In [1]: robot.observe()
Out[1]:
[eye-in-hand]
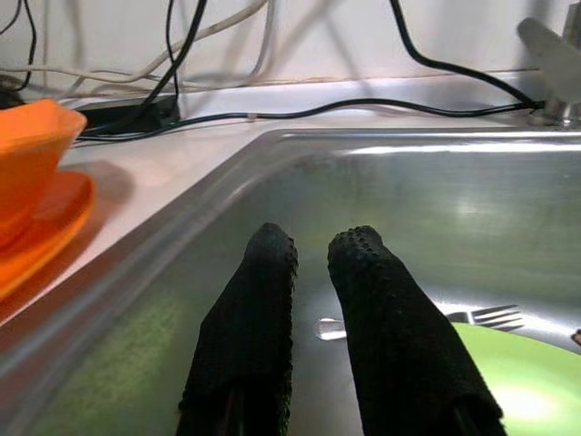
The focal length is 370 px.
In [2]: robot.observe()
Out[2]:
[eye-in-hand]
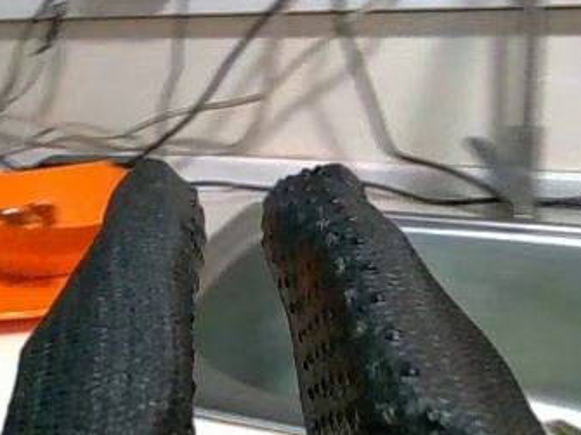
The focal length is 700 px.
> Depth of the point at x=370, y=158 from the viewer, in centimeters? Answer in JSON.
{"answer_cm": 78.0}
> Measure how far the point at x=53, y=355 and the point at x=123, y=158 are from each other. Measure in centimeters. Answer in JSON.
{"answer_cm": 77.0}
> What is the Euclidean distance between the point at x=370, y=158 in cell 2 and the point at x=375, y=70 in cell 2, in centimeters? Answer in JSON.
{"answer_cm": 9.7}
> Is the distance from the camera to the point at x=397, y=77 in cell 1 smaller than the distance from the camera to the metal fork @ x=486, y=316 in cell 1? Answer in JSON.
{"answer": false}
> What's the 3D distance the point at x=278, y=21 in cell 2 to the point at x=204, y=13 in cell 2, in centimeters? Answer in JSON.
{"answer_cm": 8.3}
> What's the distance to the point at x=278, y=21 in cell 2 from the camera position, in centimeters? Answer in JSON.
{"answer_cm": 75.1}
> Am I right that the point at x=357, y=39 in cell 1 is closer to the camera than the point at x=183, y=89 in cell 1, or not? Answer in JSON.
{"answer": true}
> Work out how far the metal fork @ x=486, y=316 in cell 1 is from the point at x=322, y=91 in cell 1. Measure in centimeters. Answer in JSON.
{"answer_cm": 28.4}
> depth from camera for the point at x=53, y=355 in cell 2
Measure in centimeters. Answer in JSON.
{"answer_cm": 6.4}
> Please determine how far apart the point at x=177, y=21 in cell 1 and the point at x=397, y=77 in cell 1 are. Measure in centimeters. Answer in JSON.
{"answer_cm": 25.9}
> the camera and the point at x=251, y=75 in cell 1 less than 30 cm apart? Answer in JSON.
{"answer": false}
